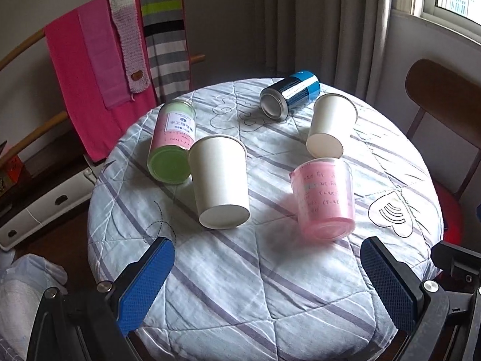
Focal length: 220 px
Nearer to camera: the blue can located at (289, 94), or the round quilted table located at (256, 284)?
The round quilted table is nearer the lens.

Jaw opening for the blue can located at (289, 94)?
About 6.0 cm across.

